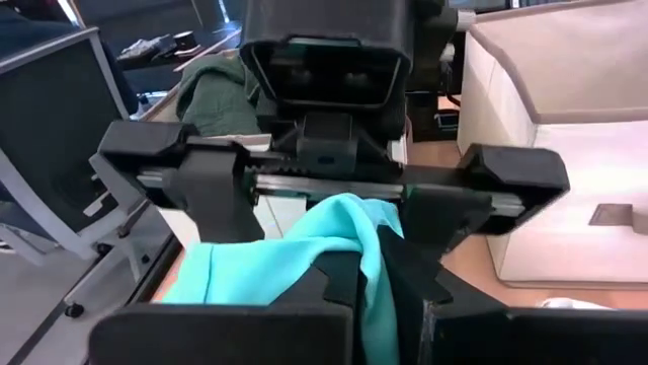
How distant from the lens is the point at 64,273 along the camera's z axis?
176.5cm

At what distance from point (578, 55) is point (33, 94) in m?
1.340

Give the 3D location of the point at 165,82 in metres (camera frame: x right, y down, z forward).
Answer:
(-1.010, -0.646, 2.037)

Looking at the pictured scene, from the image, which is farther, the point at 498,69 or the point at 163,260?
the point at 163,260

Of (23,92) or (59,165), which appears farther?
(59,165)

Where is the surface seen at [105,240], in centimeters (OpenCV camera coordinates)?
(-112.8, 27.9, 165.7)

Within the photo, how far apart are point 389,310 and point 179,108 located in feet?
1.304

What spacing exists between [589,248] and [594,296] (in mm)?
62

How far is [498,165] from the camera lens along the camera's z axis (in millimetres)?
116

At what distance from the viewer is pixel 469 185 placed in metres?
0.127

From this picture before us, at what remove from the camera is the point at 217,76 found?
38.2 cm

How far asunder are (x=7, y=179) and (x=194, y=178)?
4.150ft

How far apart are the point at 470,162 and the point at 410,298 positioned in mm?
76

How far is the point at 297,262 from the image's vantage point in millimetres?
87

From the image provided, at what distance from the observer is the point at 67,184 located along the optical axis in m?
1.128

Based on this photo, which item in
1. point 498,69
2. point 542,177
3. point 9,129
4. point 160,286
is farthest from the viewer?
point 9,129

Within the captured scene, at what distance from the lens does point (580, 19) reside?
0.450 m

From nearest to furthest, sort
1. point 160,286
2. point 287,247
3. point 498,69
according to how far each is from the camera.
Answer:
point 287,247
point 498,69
point 160,286

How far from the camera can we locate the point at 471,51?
447 mm

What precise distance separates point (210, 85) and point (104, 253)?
1.728 metres

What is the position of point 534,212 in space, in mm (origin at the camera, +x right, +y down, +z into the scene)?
(81, 10, 127)

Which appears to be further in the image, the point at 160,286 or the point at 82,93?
the point at 82,93

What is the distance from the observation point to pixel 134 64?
2066mm
